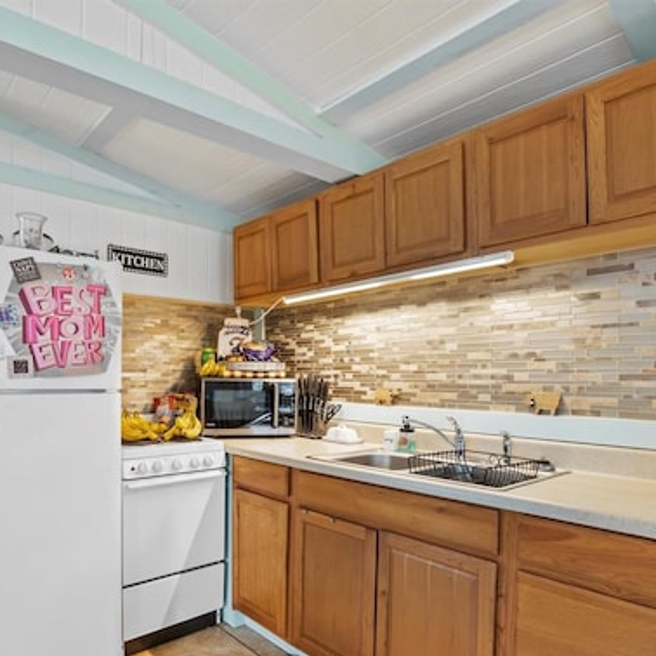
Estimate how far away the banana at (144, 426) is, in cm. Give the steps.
Edge pixels: (120, 426), (167, 426)
True span ≈ 22.5 cm
Apparent span = 167 − 120 = 47 px
Focal length ≈ 520 px
Depth = focal length × true span / apparent span = 520 × 22.5 / 47 = 248.9 cm
